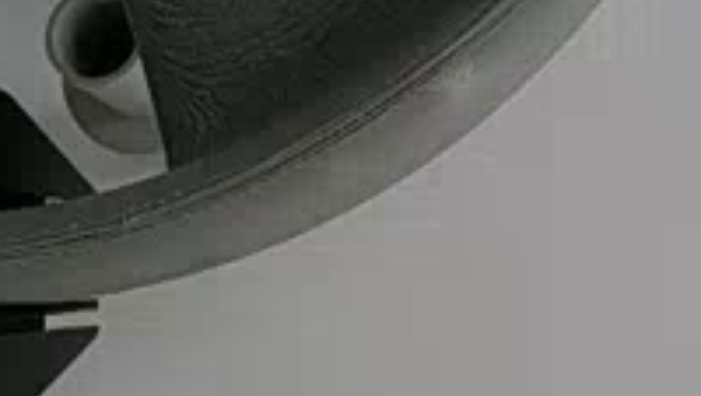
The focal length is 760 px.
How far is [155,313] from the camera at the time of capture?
1.257 ft

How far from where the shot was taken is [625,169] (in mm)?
364

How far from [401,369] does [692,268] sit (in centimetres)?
14.9

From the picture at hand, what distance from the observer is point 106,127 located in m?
0.310

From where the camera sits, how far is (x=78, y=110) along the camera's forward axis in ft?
1.050

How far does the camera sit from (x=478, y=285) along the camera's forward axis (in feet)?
1.196

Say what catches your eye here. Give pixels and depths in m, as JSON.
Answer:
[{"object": "wheel", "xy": [359, 187], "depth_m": 0.118}, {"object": "peg", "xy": [99, 75], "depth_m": 0.305}]

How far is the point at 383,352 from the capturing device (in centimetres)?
36.5

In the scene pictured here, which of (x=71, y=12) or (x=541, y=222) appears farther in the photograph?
(x=541, y=222)

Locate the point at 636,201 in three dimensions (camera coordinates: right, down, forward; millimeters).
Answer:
(139, 2, 361)

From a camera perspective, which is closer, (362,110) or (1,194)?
(362,110)

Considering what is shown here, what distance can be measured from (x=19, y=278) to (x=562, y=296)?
285mm

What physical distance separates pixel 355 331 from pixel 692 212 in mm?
174

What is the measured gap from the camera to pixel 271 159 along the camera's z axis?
0.361ft

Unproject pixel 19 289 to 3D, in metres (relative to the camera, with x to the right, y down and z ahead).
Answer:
(-0.052, 0.015, 0.123)

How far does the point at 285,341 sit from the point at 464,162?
12.5 centimetres

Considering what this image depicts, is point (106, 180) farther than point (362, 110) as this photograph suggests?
Yes

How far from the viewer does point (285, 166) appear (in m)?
0.110
